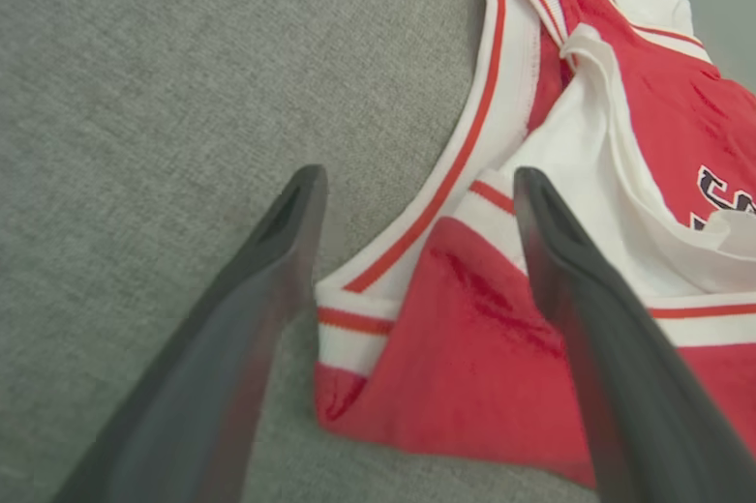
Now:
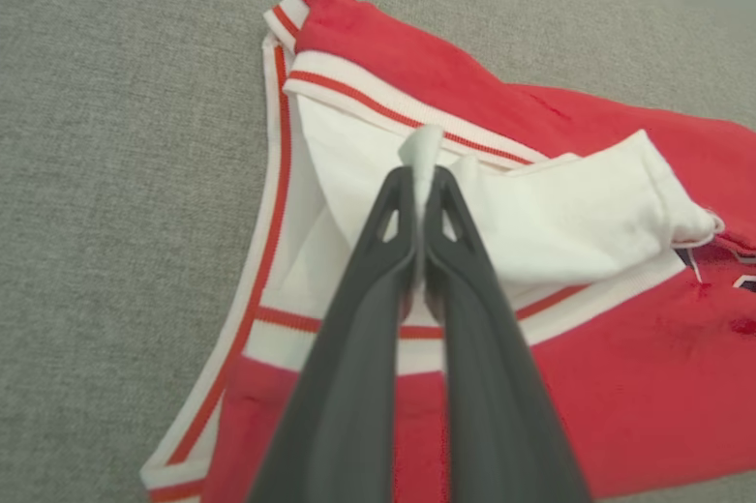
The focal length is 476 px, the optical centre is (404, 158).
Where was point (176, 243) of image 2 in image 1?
[381, 105]
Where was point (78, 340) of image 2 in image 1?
[281, 145]
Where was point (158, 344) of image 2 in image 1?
[346, 184]
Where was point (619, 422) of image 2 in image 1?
hidden
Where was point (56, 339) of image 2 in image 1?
[263, 134]
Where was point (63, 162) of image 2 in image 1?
out of view
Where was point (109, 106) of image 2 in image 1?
out of view
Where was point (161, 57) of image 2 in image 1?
out of view
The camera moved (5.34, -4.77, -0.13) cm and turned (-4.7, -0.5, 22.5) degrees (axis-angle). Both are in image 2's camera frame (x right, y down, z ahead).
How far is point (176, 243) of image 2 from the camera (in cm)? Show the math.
Match in image 1: (381, 105)
Lens distortion: small
Corrected for the turn = (381, 105) rotated by (4.7, 0.5, -22.5) degrees = (358, 78)
Disparity in x = 358 - 176 = 182 px
Pixels from centre = 358 - 404 = -46 px
Depth = (focal length * move right - pixels from centre * move ahead) / disparity = (476 * 5.34 - (-46) * (-0.13)) / 182 = (2541.84 - 5.98) / 182 = 2535.86 / 182 = 13.9 cm
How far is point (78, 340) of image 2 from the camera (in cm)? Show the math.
Match in image 1: (281, 145)
Lens distortion: small
Corrected for the turn = (281, 145) rotated by (4.7, 0.5, -22.5) degrees = (282, 154)
Disparity in x = 282 - 78 = 204 px
Pixels from centre = 282 - 404 = -122 px
Depth = (focal length * move right - pixels from centre * move ahead) / disparity = (476 * 5.34 - (-122) * (-0.13)) / 204 = (2541.84 - 15.86) / 204 = 2525.98 / 204 = 12.4 cm
